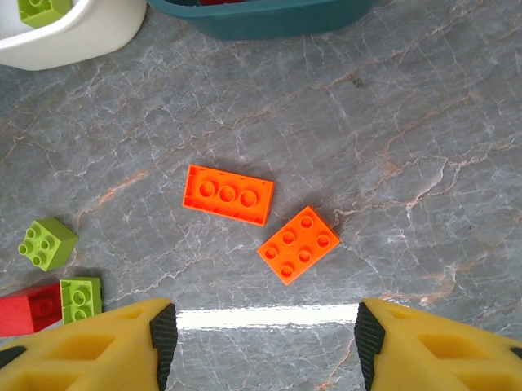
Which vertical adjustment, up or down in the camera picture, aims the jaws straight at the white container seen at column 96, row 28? Up
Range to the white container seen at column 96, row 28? 212 mm
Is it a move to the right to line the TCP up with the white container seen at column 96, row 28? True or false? False
